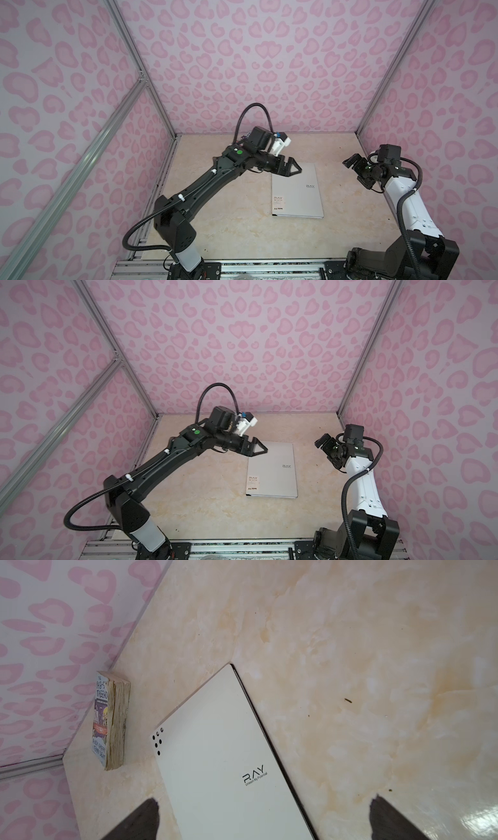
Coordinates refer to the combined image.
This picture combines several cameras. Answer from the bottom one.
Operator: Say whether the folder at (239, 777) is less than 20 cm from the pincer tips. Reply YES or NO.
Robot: NO
